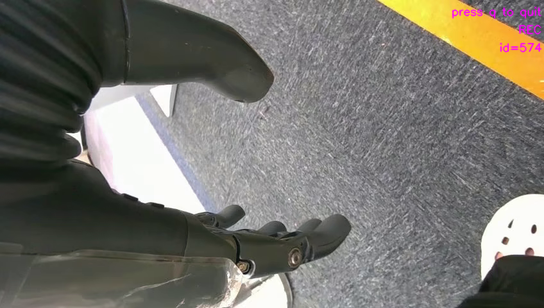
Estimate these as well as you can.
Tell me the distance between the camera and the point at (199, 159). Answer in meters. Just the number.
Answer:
1.244
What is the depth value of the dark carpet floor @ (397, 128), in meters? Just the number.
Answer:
0.576
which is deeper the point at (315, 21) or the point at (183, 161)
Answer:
point at (183, 161)
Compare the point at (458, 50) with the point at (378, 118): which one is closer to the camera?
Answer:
point at (458, 50)
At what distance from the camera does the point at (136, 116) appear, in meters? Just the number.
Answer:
1.701
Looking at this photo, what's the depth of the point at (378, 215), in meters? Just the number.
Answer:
0.655
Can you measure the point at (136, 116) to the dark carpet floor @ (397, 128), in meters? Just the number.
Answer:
1.585
